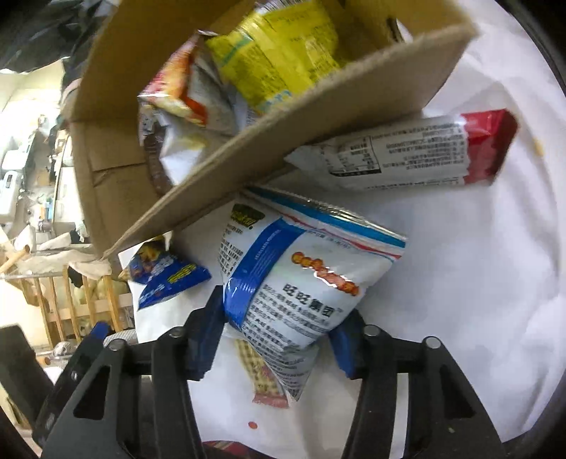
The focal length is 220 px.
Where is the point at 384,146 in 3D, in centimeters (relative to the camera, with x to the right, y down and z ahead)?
(4.4, -3.5, 7.4)

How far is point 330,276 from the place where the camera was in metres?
0.077

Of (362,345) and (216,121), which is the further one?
(216,121)

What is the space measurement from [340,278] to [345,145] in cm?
5.4

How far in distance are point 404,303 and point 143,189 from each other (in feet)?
0.879

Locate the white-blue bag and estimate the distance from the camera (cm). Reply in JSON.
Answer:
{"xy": [301, 282], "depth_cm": 8.1}

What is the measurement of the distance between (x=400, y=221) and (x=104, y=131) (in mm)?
302

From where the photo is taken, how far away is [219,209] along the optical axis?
175 mm

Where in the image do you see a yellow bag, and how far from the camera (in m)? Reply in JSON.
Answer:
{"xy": [269, 53], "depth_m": 0.079}

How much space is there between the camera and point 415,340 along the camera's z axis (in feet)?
0.300

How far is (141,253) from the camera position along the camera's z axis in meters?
0.188

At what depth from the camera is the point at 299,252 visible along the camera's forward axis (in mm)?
86

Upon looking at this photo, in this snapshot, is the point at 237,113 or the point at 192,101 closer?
the point at 192,101

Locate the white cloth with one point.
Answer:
(460, 282)

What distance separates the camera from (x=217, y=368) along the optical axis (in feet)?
0.644

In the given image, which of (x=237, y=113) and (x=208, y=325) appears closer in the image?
(x=208, y=325)

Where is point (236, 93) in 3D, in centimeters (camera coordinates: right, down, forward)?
(-2.2, -8.4, 10.8)

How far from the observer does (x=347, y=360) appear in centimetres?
6.7

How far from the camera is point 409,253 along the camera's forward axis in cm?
9.6

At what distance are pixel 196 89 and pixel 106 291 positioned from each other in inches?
69.48
